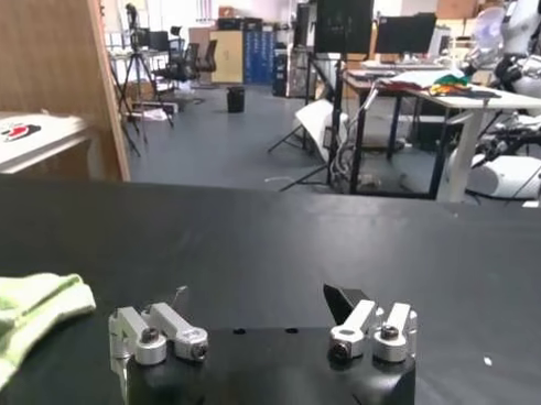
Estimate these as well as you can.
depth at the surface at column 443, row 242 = 0.47 m
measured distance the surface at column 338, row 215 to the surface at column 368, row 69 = 2.52 m
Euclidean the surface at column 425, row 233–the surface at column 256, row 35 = 6.73 m
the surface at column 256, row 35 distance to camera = 6.49 m
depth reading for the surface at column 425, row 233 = 0.49 m
